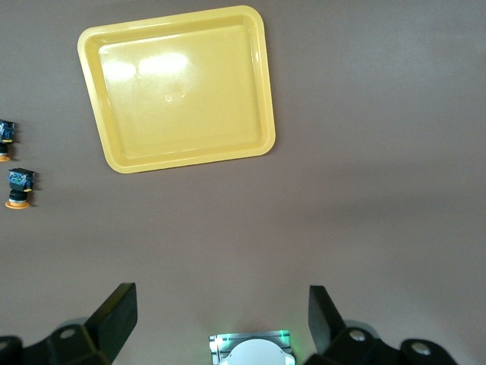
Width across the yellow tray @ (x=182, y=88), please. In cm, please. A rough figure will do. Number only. 34
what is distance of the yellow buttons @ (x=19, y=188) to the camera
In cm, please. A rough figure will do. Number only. 58
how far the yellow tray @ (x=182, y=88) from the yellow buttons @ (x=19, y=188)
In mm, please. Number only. 382
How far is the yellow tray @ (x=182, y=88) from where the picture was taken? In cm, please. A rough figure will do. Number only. 56
